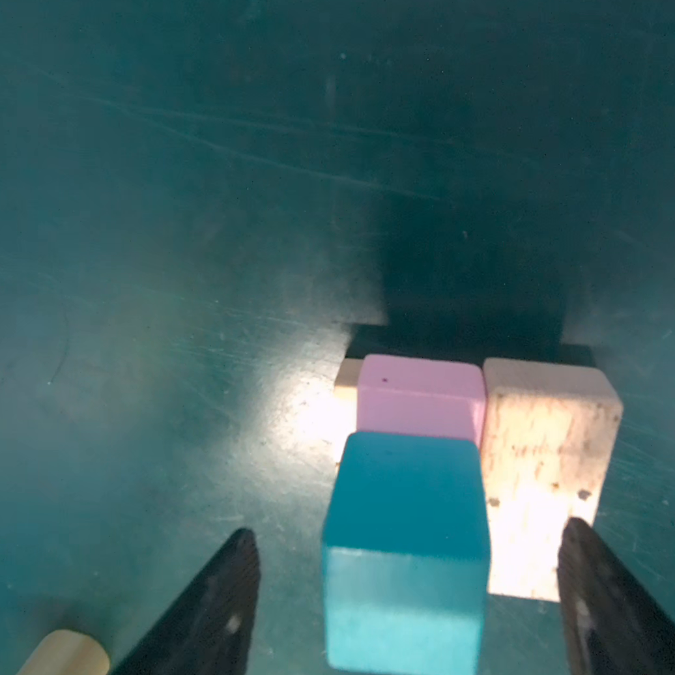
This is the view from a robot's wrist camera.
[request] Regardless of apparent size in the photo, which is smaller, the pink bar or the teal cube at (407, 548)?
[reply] The pink bar.
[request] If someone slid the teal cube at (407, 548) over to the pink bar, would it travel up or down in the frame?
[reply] Up.
